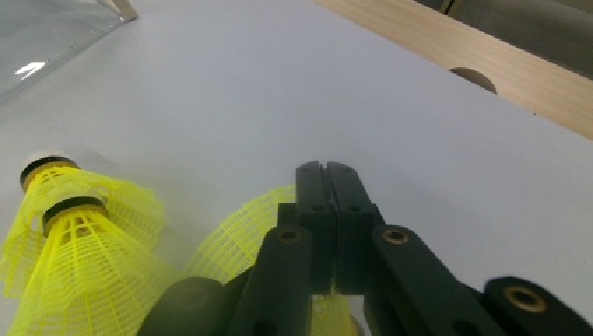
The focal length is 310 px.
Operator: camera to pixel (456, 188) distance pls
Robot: 19.8 cm.
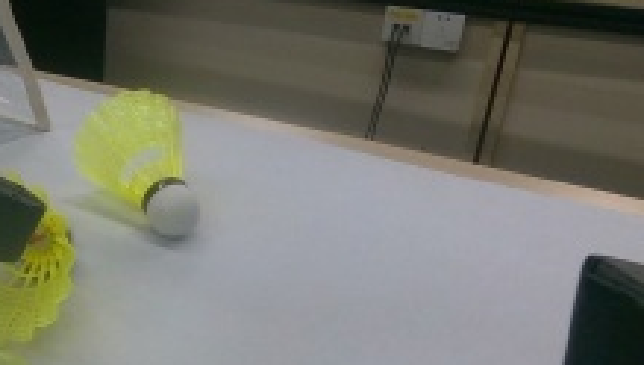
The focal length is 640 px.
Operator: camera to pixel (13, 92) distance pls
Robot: 42.6 cm.
